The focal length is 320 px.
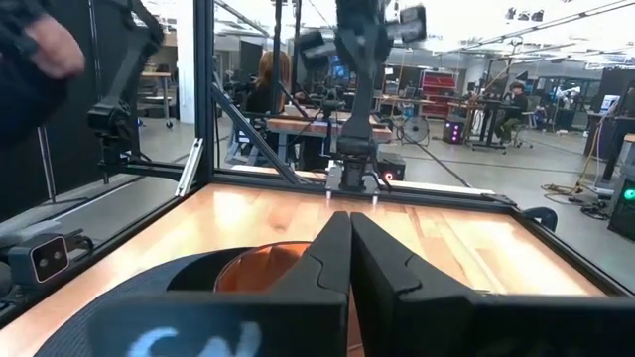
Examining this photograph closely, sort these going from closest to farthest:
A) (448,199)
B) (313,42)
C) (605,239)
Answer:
(313,42), (448,199), (605,239)

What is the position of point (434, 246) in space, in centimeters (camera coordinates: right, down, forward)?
(21.5, 12.4, 58.5)

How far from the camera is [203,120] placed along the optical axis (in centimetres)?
77.4

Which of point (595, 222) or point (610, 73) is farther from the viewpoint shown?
point (610, 73)

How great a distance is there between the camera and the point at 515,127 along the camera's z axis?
184.81 inches

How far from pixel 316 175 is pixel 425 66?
4362 mm

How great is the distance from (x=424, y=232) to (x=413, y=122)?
4336 millimetres

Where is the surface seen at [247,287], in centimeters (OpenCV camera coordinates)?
(-4.0, 6.4, 19.1)

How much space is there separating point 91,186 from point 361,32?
9.651 feet

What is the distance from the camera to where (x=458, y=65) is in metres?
4.606

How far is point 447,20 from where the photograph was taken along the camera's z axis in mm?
4428

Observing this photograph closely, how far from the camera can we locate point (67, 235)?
16.24 inches

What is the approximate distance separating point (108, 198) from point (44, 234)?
248.7 centimetres

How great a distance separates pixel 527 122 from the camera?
4.711m

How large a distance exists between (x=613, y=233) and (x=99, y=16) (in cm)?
453.1

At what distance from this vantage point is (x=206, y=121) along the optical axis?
2.545 ft

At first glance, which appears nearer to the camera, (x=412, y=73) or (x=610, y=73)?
(x=610, y=73)

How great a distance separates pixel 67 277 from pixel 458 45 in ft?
16.833

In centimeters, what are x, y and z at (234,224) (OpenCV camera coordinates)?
(-14.8, 8.6, 60.0)

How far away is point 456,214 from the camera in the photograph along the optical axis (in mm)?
752

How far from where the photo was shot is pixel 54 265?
0.384 meters

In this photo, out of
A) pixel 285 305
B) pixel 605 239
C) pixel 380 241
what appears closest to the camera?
pixel 285 305

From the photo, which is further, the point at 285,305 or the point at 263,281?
the point at 263,281
